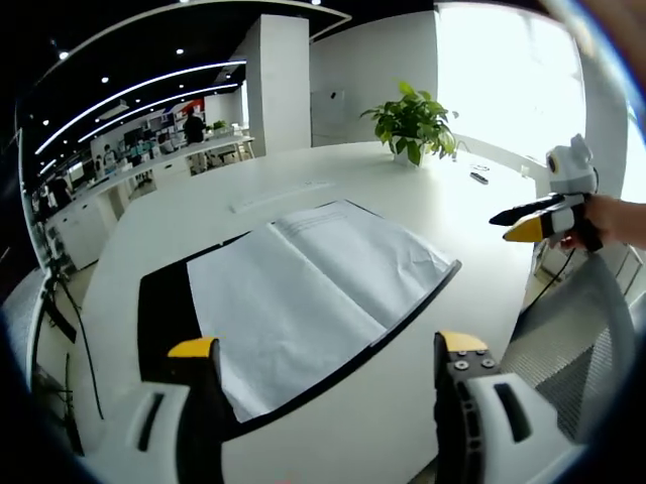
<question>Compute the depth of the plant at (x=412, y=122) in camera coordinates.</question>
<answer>67.8 cm</answer>
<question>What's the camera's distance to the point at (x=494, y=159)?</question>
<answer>157.6 cm</answer>
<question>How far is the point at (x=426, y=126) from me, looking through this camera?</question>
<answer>63.3 cm</answer>
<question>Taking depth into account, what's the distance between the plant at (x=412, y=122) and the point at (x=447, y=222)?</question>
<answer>48.7 cm</answer>
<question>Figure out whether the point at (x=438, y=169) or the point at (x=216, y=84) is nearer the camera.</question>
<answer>the point at (x=438, y=169)</answer>
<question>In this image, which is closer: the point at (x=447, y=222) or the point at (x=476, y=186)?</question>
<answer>the point at (x=447, y=222)</answer>
